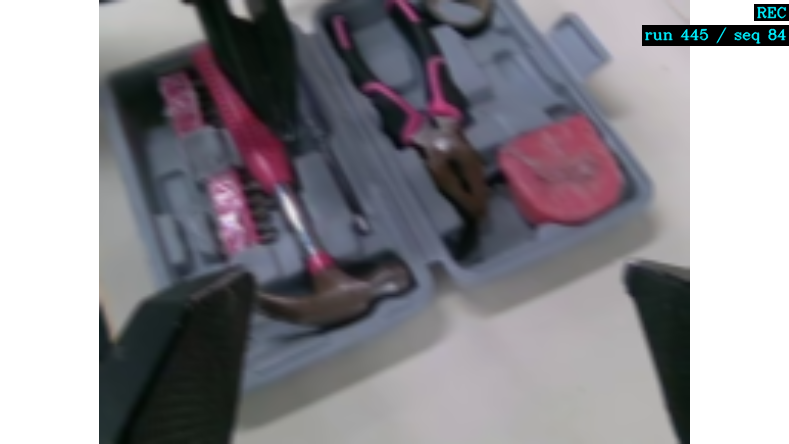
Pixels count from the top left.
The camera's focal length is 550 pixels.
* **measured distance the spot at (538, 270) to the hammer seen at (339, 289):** 101 millimeters
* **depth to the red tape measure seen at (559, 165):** 284 millimeters
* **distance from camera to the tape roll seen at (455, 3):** 350 millimeters
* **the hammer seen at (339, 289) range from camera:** 255 millimeters
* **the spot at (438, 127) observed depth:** 300 millimeters
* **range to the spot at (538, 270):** 275 millimeters
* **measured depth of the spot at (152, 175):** 294 millimeters
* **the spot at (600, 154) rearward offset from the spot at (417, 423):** 41 millimeters
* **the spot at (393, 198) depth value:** 279 millimeters
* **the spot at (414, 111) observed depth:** 304 millimeters
